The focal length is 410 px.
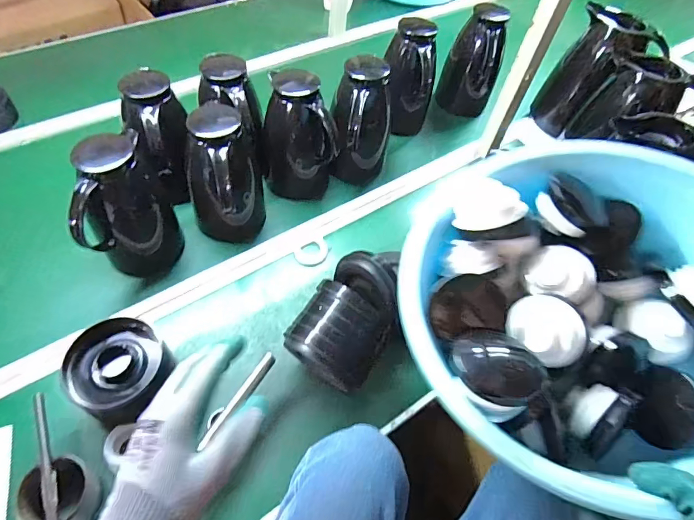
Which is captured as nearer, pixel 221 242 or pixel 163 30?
pixel 221 242

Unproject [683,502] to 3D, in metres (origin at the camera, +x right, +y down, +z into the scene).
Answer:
(0.237, 0.172, 0.308)

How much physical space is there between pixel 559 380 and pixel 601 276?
0.15 m

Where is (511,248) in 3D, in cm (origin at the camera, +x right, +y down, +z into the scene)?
(19.0, -1.3, 49.6)

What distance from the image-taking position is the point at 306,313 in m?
0.57

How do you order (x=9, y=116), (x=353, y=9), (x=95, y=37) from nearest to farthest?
(x=9, y=116) < (x=95, y=37) < (x=353, y=9)

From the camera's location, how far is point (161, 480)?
275 mm

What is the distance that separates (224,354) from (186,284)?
0.36 m

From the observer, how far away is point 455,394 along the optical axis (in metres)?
0.38

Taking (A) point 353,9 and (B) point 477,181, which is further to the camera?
(A) point 353,9

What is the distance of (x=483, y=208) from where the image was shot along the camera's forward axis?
465 mm

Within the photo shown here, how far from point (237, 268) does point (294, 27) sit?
2.882 feet

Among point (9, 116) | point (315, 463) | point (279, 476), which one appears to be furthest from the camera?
point (9, 116)

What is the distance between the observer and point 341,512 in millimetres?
413

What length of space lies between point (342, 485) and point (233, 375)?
0.23 metres

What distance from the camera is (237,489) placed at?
536mm

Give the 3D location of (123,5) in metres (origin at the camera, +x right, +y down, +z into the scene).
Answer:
(-0.859, -0.975, 1.541)

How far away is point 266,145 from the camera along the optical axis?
757mm

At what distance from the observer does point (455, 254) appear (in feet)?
1.56

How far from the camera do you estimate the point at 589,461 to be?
16.78 inches

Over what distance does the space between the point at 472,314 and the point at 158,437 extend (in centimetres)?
35.0

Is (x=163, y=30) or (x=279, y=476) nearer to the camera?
(x=279, y=476)

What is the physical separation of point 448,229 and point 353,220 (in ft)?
1.02
